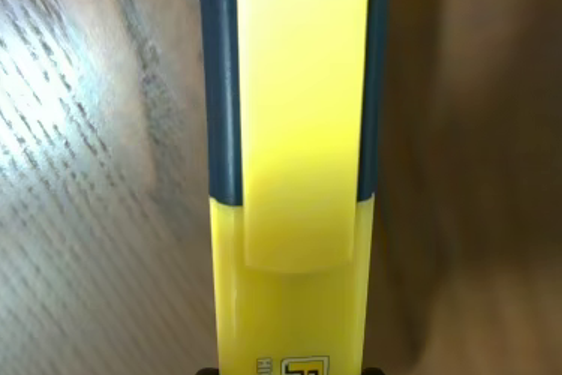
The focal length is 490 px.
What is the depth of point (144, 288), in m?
0.118
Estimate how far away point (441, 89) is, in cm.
10.0
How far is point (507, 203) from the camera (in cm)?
11.1
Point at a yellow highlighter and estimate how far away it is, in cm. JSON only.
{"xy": [292, 5], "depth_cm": 5.8}
